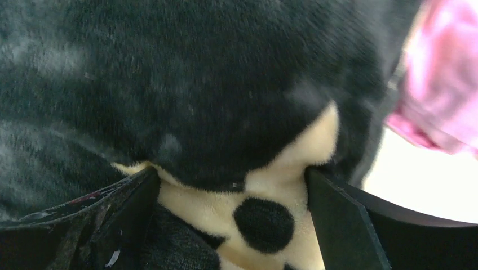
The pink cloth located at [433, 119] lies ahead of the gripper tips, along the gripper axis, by 3.2 centimetres.
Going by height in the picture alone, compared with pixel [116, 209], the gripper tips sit higher.
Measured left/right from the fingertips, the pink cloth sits 13.4 centimetres right.
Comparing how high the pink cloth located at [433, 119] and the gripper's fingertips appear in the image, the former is higher.
